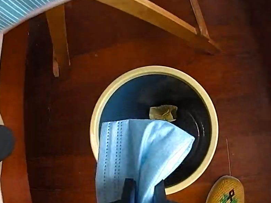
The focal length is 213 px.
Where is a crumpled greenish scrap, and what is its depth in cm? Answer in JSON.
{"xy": [163, 112], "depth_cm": 58.8}
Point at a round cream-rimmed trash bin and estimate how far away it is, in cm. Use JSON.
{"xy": [95, 117], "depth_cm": 40.8}
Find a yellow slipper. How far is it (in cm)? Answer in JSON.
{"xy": [226, 195], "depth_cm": 52.5}
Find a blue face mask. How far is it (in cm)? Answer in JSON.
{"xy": [140, 148], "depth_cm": 12.7}
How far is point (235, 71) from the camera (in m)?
0.597
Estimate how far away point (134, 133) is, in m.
0.136
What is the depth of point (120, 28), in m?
0.688
